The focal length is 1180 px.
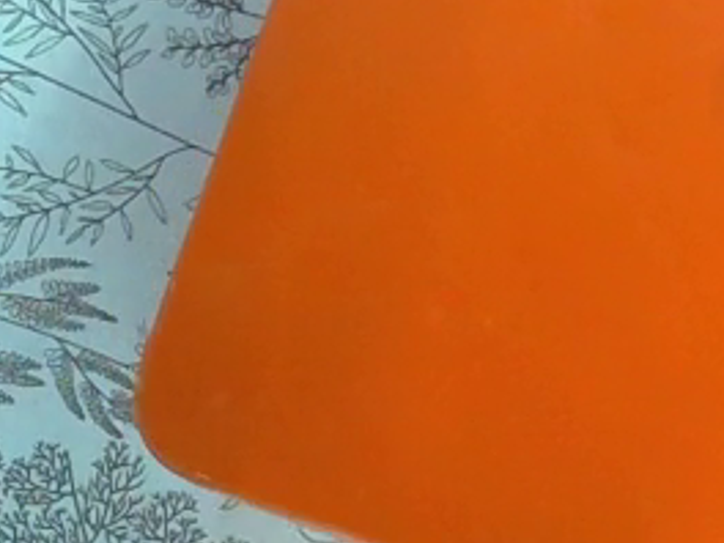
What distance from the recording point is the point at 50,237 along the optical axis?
27.2cm

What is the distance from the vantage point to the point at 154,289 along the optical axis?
0.272 metres

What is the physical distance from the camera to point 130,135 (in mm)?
276

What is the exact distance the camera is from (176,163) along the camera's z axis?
27.6 cm

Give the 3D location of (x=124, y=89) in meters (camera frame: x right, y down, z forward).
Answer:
(-0.054, -0.040, 0.277)

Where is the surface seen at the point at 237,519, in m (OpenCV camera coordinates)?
(-0.029, 0.057, 0.267)

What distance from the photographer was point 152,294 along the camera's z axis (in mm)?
272

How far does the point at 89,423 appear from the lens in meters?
0.267

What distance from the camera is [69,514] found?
0.264 m

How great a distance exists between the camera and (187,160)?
0.276 metres

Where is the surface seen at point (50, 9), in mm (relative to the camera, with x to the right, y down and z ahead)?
(-70, -58, 279)

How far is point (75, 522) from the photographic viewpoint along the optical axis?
26.4cm
